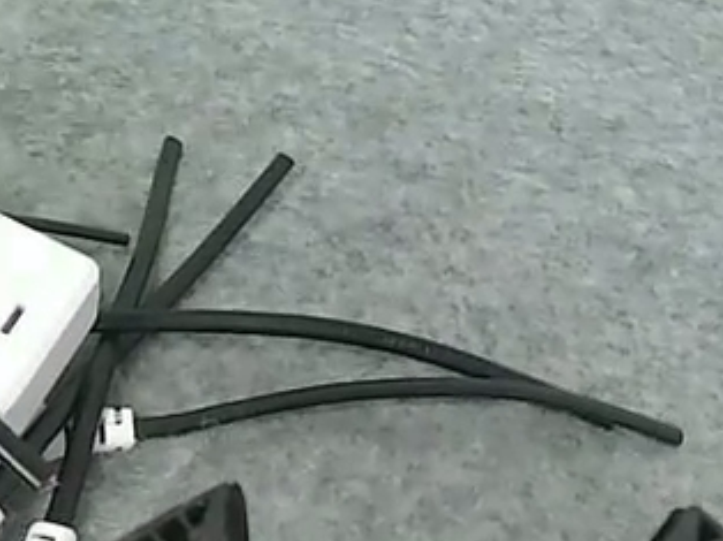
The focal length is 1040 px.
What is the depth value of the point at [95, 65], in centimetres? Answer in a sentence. The distance between the lens and the point at [95, 65] is 32.0 centimetres.
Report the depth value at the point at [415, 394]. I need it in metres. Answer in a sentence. The distance from the camera to the point at [415, 394] is 0.243 metres.
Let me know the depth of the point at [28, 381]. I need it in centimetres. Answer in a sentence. The range from the camera to the point at [28, 381] is 19.3 centimetres.
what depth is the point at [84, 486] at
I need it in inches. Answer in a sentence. Along the camera's viewing axis, the point at [84, 486] is 8.3 inches out.
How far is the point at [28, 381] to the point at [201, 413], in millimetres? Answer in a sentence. The actual distance between the point at [28, 381] and the point at [201, 413] is close to 47 millimetres.
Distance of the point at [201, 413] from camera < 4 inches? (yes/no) No.
